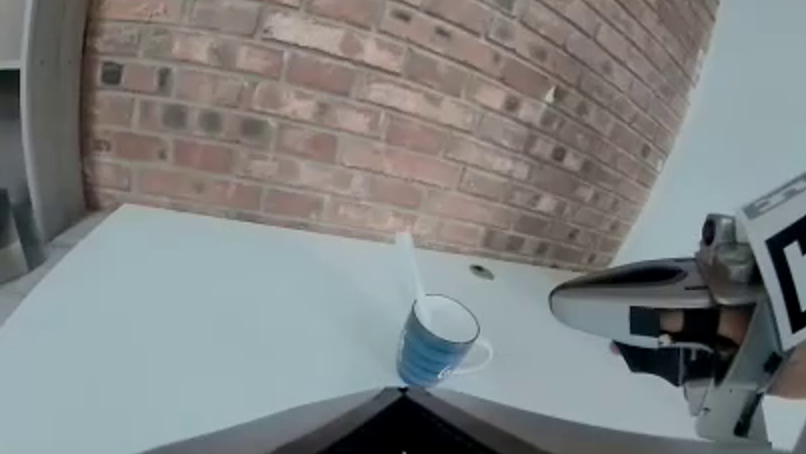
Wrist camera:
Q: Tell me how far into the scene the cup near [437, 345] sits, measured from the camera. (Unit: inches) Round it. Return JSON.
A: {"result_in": 11}
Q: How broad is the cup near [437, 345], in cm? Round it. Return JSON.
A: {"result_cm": 9}
